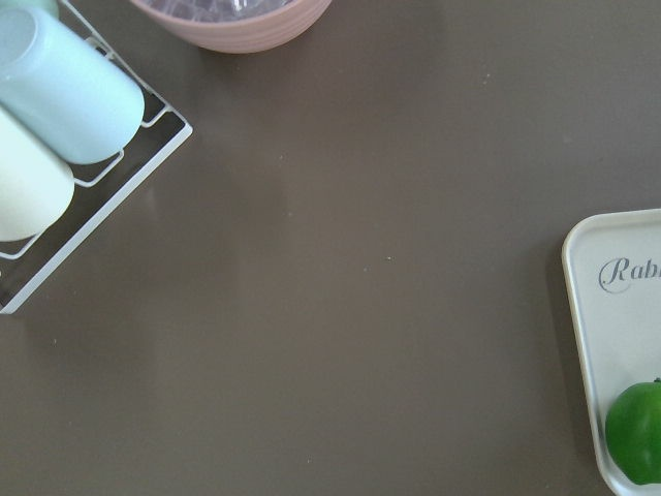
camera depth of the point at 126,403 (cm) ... 38.6
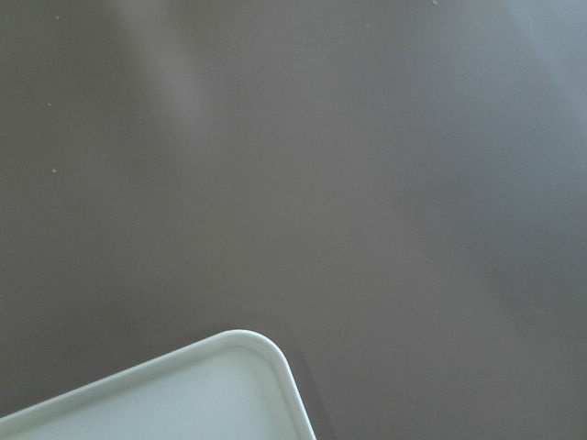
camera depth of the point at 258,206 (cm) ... 31.6
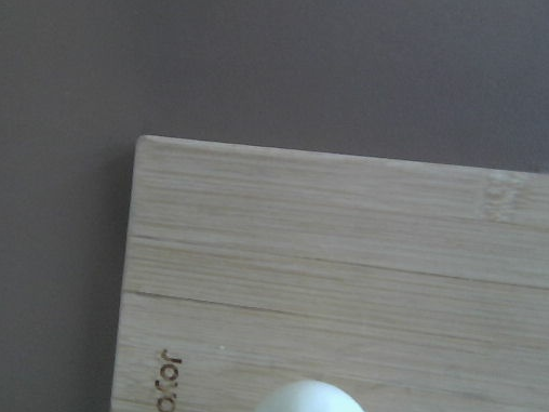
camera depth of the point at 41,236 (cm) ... 22.9
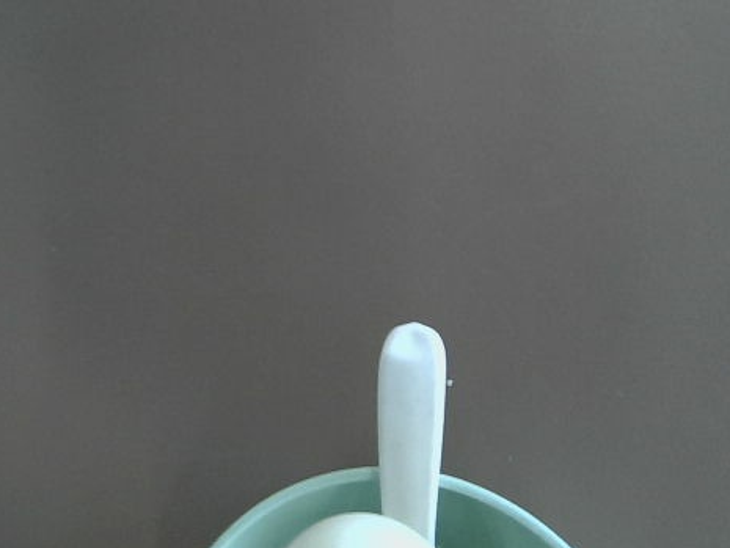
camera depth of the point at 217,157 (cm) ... 28.0
